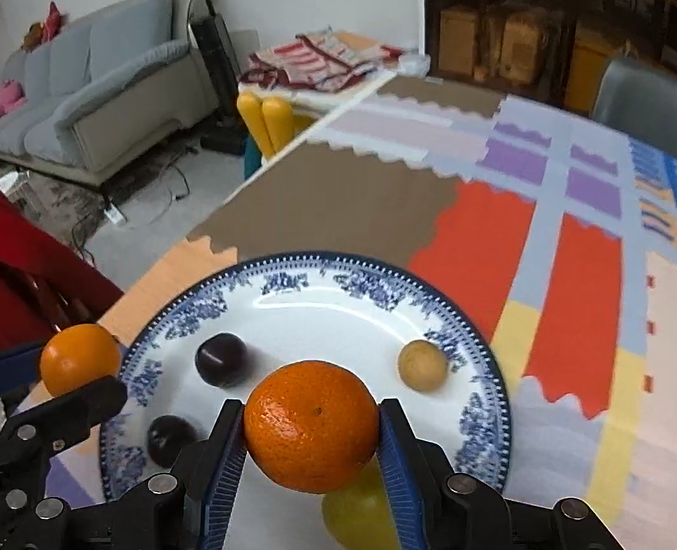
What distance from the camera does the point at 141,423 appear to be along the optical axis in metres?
0.184

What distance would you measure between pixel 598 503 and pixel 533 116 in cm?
44.6

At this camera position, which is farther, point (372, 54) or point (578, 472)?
point (372, 54)

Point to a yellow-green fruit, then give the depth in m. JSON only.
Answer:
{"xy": [362, 522], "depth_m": 0.122}

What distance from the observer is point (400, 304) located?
0.232 metres

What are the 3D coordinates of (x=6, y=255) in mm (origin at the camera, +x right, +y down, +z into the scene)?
(-348, -29, 305)

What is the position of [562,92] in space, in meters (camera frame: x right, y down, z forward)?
(0.646, -0.530, 0.910)

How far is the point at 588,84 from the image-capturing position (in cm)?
83.9

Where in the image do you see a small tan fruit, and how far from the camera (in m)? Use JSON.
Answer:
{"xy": [424, 365], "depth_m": 0.189}

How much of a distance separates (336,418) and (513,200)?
0.924 ft

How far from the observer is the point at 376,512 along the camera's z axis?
12.2 cm

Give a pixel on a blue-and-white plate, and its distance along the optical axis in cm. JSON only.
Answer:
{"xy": [484, 408], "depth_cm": 18.2}

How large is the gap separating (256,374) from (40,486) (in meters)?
0.140

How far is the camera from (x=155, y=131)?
5.498 feet

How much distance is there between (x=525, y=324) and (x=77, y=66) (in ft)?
9.385

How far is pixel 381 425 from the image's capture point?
0.346 feet

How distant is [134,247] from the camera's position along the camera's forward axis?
142.3cm

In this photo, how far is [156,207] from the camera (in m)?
1.600

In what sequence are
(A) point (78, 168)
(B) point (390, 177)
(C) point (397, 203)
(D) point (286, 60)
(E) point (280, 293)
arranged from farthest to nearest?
(A) point (78, 168), (D) point (286, 60), (B) point (390, 177), (C) point (397, 203), (E) point (280, 293)

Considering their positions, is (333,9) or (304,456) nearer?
(304,456)
